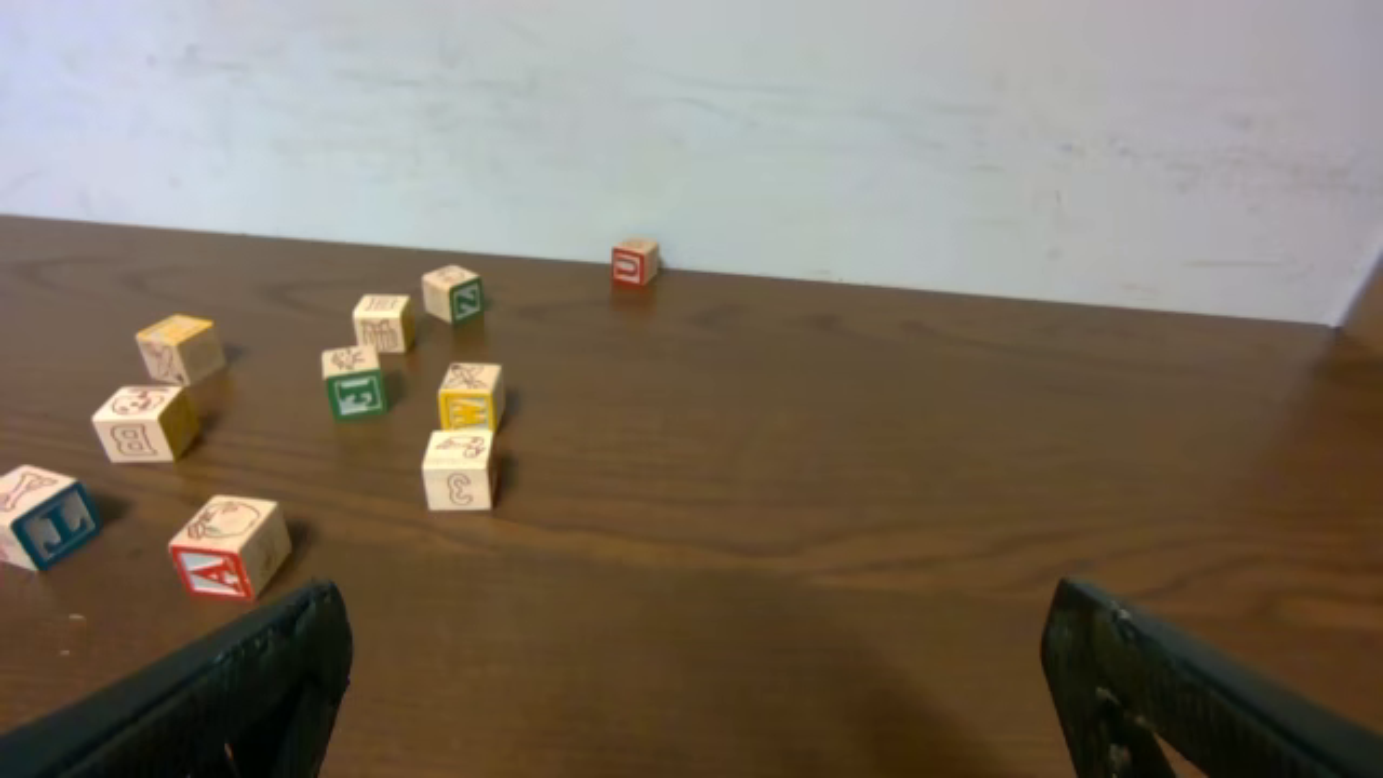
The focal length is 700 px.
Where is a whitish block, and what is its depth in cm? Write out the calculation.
Pixel: (232, 547)
Edge pixels: (224, 598), (235, 497)
Size in the image = √((235 - 224)² + (598 - 497)²) = 102 px
Real size ≈ 4.1 cm
Depth = focal length × real size / size in the image = 700 × 4.1 / 102 = 28.1 cm
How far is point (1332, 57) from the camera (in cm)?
50.4
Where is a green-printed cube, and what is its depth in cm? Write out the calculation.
Pixel: (353, 374)
Edge pixels: (348, 349), (359, 415)
Size in the image = √((359 - 348)² + (415 - 349)²) = 67 px
Real size ≈ 3.8 cm
Depth = focal length × real size / size in the image = 700 × 3.8 / 67 = 39.7 cm
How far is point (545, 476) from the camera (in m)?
0.37
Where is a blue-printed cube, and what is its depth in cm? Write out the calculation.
Pixel: (50, 521)
Edge pixels: (49, 472), (49, 567)
Size in the image = 567 - 472 = 95 px
Real size ≈ 4.1 cm
Depth = focal length × real size / size in the image = 700 × 4.1 / 95 = 30.2 cm
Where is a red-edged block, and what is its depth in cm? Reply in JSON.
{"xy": [636, 260], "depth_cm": 56.1}
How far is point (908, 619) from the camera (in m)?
0.31
